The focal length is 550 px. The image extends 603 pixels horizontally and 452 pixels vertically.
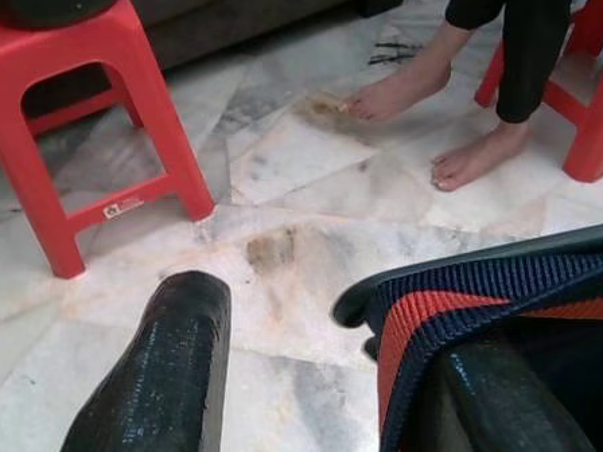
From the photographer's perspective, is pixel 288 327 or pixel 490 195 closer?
pixel 288 327

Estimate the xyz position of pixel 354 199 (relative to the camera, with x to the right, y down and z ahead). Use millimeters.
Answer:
(103, -49, 1095)

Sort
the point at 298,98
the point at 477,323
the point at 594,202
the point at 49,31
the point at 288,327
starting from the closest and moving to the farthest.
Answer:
1. the point at 477,323
2. the point at 49,31
3. the point at 288,327
4. the point at 594,202
5. the point at 298,98

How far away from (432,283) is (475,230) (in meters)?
1.01

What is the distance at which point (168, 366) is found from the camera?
0.06 m

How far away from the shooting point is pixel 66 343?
2.917ft

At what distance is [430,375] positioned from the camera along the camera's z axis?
0.07 m

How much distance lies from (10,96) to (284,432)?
63.5 centimetres

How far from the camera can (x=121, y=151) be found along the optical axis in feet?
3.87

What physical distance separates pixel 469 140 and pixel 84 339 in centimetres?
86.9

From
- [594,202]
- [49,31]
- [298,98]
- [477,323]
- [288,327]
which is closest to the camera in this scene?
[477,323]

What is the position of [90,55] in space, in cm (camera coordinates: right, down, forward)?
(-31.0, -24.9, 80.1)

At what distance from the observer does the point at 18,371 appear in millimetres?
856

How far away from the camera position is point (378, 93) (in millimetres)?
1104

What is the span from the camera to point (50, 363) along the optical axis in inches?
34.08

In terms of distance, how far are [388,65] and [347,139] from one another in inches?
11.04

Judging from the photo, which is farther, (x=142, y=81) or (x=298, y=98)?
(x=298, y=98)

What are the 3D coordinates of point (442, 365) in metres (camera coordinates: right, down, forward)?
(0.017, 0.017, 0.067)

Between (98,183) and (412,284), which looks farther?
(98,183)

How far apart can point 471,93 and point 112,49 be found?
0.83m

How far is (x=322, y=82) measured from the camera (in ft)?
4.35

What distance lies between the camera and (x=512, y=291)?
7.9 centimetres

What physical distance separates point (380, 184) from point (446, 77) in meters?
0.23
